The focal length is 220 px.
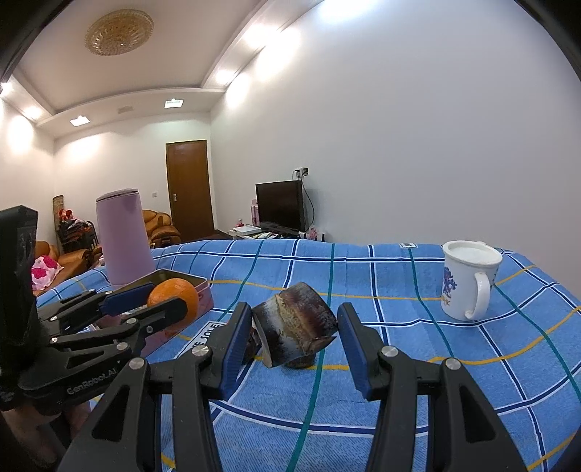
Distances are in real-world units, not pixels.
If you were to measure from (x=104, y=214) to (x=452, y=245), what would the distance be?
26.73 inches

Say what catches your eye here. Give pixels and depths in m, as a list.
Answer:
- tin (202, 281): 0.348 m
- orange (174, 292): 0.156 m
- white mug (468, 280): 0.223 m

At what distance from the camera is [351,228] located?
1625 millimetres

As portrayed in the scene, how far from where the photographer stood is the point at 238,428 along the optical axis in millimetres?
139

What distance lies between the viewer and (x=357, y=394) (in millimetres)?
169

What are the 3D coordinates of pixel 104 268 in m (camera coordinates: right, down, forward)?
(-0.547, 0.052, 0.470)

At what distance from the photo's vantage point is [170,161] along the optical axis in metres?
3.671

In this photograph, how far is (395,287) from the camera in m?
0.351

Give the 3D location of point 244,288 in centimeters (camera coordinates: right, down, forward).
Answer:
(-8.7, 6.8, 38.7)

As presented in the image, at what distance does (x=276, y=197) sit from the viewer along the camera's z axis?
2.109 m

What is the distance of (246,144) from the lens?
2.727 metres

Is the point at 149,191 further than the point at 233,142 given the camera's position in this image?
Yes

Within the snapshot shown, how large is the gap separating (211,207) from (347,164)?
11.629ft

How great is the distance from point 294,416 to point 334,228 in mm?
1681

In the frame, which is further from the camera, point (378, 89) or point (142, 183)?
point (142, 183)

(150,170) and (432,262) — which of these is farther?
(150,170)

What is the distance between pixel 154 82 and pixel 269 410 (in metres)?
4.123

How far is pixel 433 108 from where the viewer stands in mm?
885
